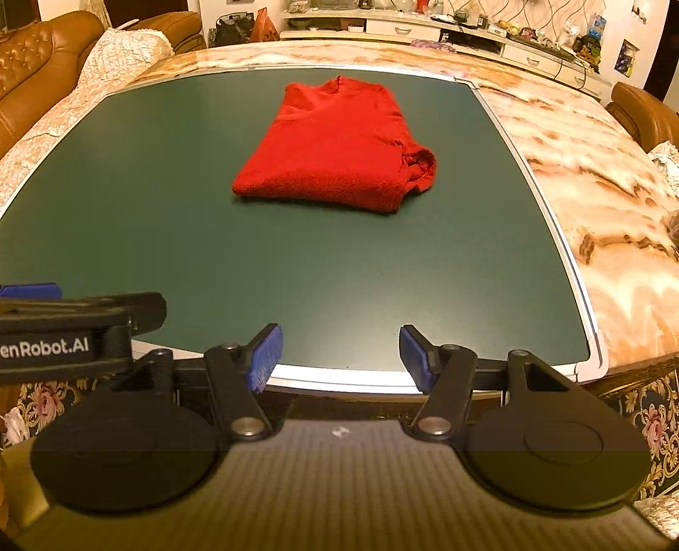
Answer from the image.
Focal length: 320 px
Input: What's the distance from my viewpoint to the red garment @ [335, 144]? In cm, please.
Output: ~31.4 centimeters
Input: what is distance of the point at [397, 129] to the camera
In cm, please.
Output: ~35.2 centimeters
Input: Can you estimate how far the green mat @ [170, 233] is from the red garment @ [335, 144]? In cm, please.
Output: ~19.2 centimeters
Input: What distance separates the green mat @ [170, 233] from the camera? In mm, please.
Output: ~278 millimeters
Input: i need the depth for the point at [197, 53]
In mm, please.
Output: ~705 millimeters
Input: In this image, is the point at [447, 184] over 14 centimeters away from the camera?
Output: yes
